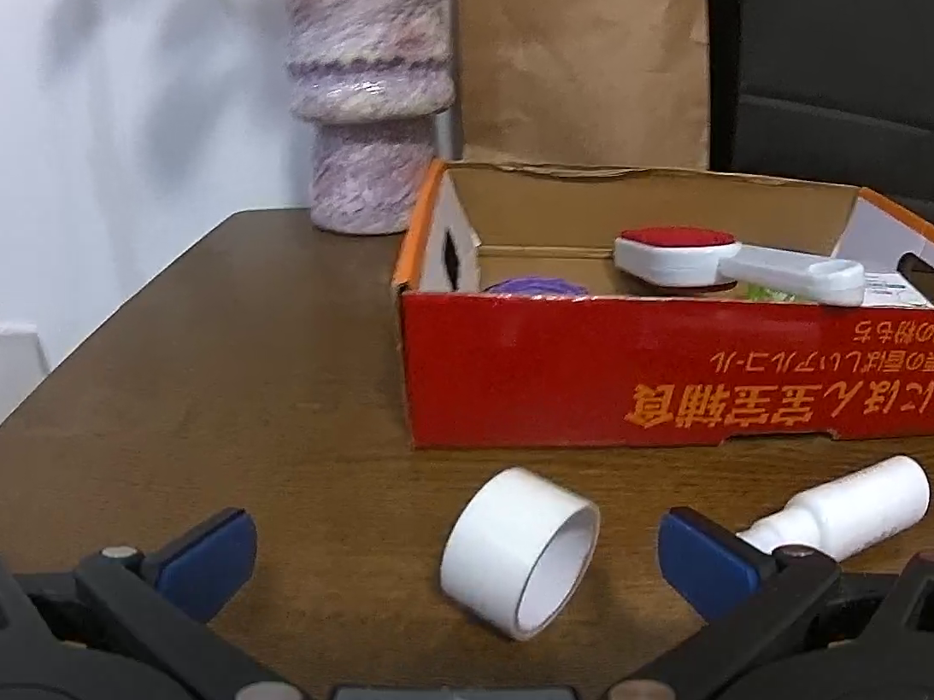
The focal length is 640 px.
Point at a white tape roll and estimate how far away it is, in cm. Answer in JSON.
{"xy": [519, 554], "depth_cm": 15.8}
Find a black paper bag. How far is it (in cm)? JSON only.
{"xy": [855, 33], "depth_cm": 38.5}
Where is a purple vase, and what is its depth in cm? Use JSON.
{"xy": [367, 78], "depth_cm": 42.9}
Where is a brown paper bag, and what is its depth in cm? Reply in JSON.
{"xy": [580, 42], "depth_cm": 45.8}
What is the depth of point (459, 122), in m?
0.56
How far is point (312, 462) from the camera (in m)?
0.26
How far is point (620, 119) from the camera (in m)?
0.47
